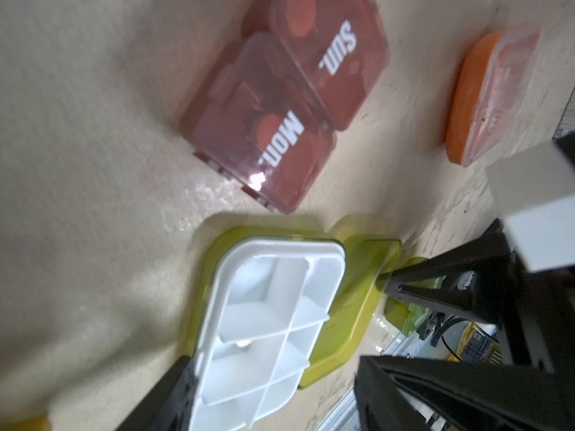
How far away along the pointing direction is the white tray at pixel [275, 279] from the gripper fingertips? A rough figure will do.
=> The white tray at pixel [275, 279]: 1 inch.
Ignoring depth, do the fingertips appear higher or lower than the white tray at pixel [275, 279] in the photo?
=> The fingertips are lower in the photo.
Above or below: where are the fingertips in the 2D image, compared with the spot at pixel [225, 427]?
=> The fingertips appear above the spot at pixel [225, 427] in the 2D image.
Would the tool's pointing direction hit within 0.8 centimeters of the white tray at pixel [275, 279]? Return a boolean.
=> False
